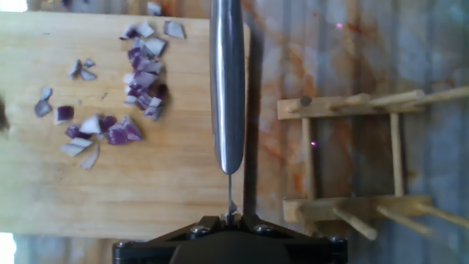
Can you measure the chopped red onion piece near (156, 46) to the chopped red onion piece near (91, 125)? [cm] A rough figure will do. about 11 cm
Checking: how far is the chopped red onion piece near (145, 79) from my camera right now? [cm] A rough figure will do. about 34 cm
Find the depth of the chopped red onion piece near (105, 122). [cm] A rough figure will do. about 35 cm
